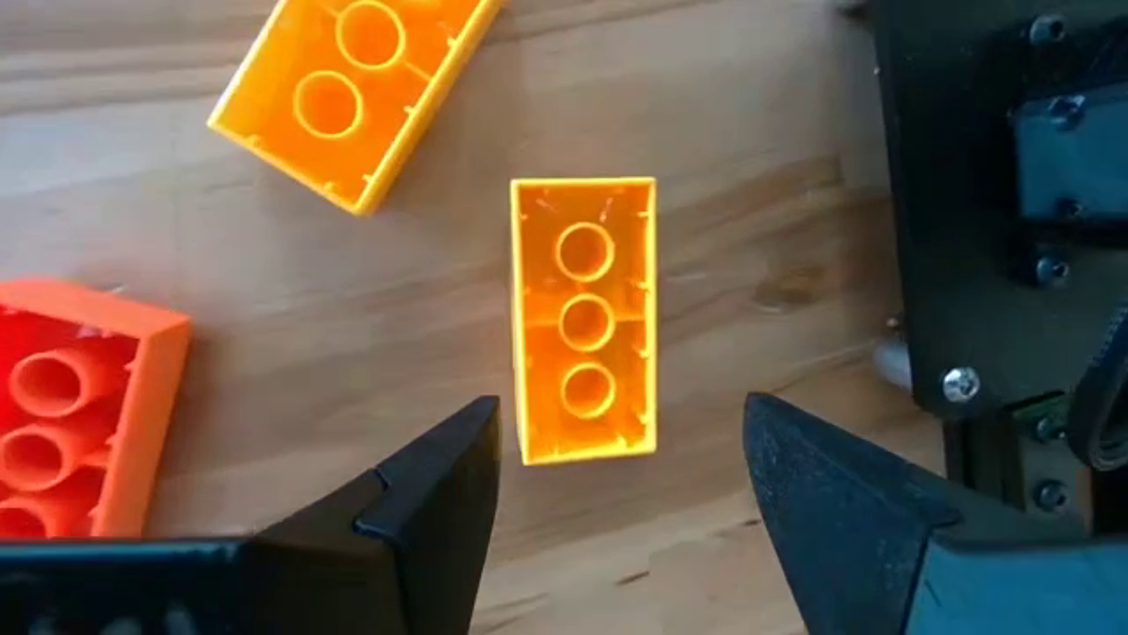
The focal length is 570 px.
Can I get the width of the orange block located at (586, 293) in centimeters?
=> 3.2
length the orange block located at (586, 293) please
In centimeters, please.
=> 6.2
